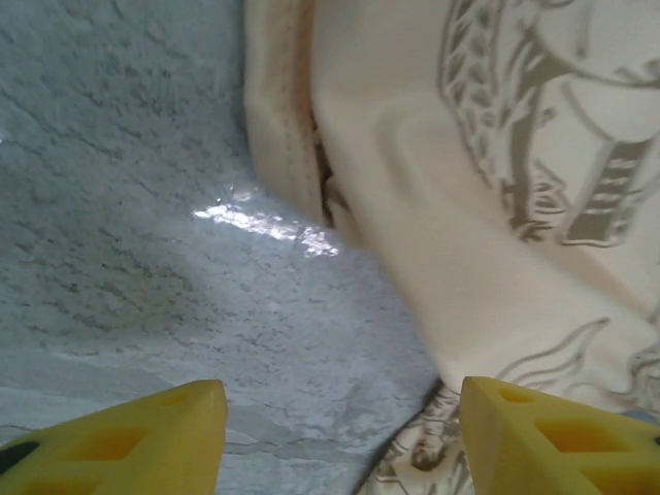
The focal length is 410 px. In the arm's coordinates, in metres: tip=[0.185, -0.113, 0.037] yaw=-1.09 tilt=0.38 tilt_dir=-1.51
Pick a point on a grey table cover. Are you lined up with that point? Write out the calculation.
Grey table cover: at (123, 207)
Where the gripper would land: (306, 319)
Gap right in the picture ≈ -0.037 m
Gap up in the picture ≈ 0.043 m
Picture right, in the arm's axes = (cos(yaw), sin(yaw)) = (cos(-1.09), sin(-1.09)) = (0.462, -0.887)
Picture up, in the arm's axes = (-sin(yaw), cos(yaw)) = (0.887, 0.462)
Move = gap right · picture right + gap up · picture up = -0.037 · (0.462, -0.887) + 0.043 · (0.887, 0.462) = (0.021, 0.053) m
New position = tip + move = (0.185, -0.113) + (0.021, 0.053) = (0.206, -0.060) m
Length of the move = √(0.021² + 0.053²) = 0.057 m
Lined up (within 0.02 m)? 0.057 ≥ 0.02, so no
